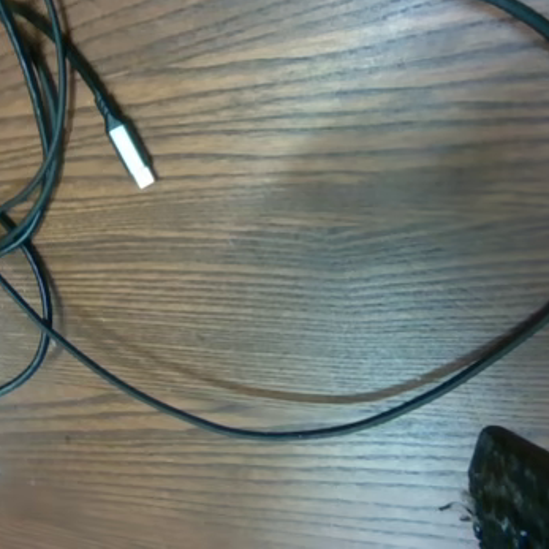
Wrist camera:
How far apart are the jaw tips and the silver connector at <128, 152>? Round it. Roughly 0.16 m.
